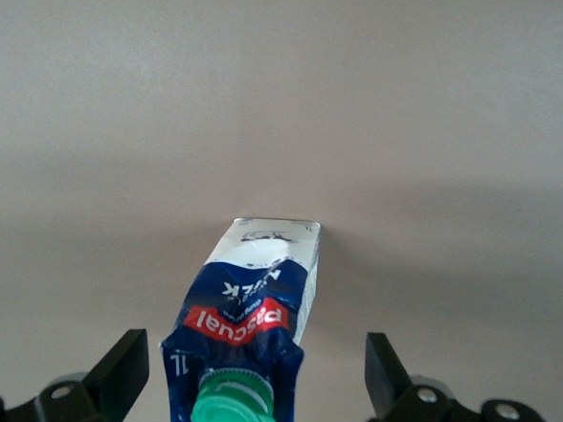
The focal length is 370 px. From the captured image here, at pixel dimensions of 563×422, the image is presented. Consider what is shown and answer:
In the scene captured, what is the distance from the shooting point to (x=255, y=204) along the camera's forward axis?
0.321 metres

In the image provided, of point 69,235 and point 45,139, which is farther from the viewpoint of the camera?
point 69,235

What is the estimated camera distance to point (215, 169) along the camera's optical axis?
317 millimetres

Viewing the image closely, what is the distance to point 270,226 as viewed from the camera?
287 millimetres

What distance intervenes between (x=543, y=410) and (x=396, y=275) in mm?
189

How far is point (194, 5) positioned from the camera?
0.286m

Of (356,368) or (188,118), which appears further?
(356,368)

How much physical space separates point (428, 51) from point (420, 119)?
0.164 ft

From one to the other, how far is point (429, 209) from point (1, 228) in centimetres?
39.7

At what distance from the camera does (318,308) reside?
0.338 meters

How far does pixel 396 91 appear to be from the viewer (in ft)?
0.931

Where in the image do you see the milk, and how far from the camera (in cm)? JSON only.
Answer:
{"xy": [255, 310], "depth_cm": 17.3}

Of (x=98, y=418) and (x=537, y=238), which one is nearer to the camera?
(x=98, y=418)

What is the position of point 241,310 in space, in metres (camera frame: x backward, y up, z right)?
(-0.184, -0.049, -0.020)

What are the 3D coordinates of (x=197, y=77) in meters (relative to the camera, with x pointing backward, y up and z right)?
(-0.300, 0.108, -0.068)

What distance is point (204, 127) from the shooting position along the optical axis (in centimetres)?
30.9

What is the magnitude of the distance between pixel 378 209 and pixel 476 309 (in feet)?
0.410

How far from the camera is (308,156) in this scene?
12.00 inches
